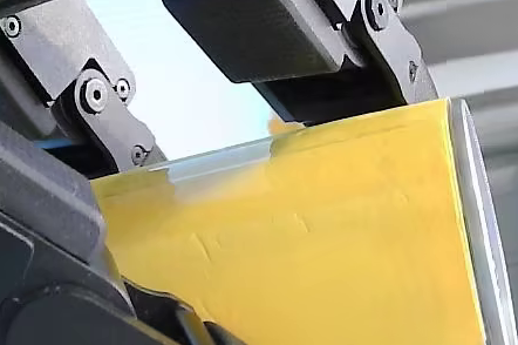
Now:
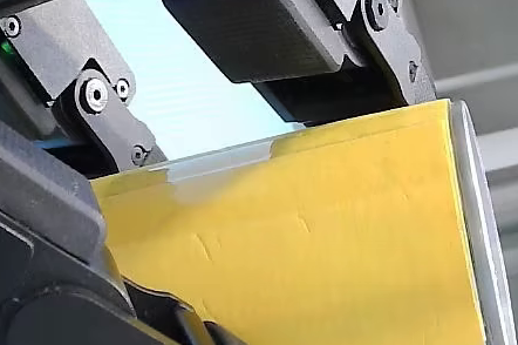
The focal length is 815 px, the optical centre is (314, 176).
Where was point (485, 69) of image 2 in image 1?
out of view
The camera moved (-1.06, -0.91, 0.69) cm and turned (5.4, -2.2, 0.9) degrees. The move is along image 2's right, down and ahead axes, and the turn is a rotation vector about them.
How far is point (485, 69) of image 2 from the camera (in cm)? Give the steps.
Match in image 1: out of view, so can't triangulate
Estimated depth ≈ 252.4 cm
